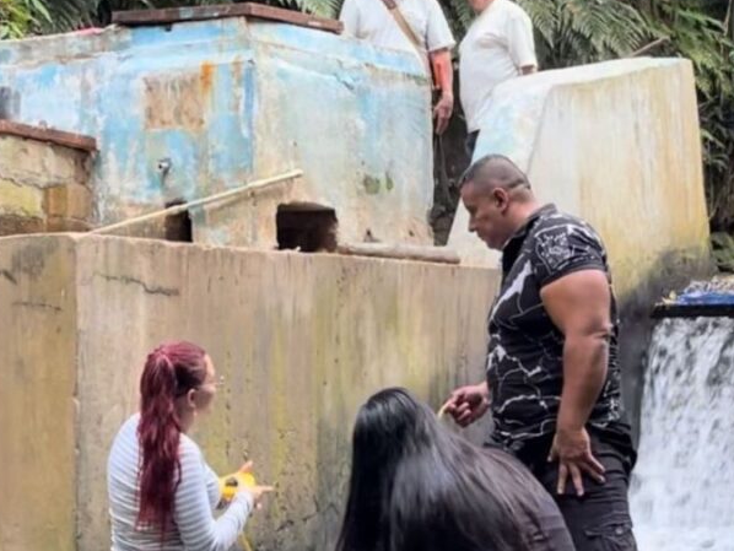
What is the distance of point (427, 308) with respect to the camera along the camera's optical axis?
656 centimetres

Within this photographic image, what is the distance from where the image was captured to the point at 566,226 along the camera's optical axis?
14.0 feet

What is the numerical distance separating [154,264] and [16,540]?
1037 millimetres

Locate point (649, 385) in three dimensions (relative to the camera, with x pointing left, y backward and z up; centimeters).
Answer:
(-166, -846, -65)

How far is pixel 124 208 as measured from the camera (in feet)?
20.0

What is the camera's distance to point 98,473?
4743 millimetres

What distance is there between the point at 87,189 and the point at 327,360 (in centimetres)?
127

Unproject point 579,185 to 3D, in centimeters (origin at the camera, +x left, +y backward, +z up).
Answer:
(-119, -808, 50)

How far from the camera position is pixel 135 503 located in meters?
4.17

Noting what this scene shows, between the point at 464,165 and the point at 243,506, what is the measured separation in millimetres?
7901

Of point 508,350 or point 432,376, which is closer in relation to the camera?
point 508,350

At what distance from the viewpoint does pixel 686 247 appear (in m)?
9.02

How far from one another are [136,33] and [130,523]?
109 inches

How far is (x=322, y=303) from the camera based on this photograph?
586 centimetres

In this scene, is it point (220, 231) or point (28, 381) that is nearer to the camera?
point (28, 381)

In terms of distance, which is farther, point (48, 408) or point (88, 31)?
point (88, 31)

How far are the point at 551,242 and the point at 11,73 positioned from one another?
333 cm

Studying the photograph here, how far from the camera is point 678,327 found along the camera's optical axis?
335 inches

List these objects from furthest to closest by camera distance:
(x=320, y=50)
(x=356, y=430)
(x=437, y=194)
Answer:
(x=437, y=194) → (x=320, y=50) → (x=356, y=430)

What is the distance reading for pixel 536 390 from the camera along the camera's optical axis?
14.1 ft

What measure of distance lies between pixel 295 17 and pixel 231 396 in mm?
1816

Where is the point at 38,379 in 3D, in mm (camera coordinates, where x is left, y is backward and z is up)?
(1079, -4769, -343)

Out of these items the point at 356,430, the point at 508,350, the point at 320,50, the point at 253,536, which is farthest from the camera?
the point at 320,50
